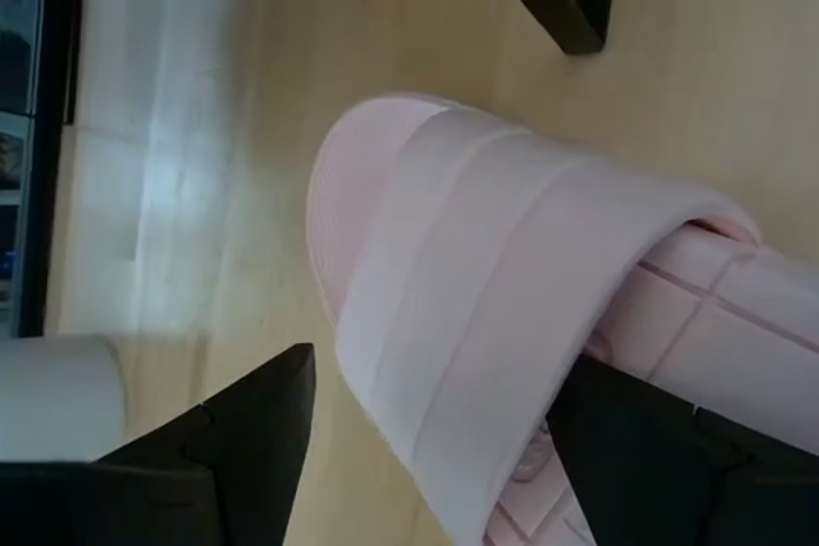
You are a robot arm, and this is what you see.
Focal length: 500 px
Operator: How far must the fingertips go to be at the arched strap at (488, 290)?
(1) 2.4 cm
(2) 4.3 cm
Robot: (1)
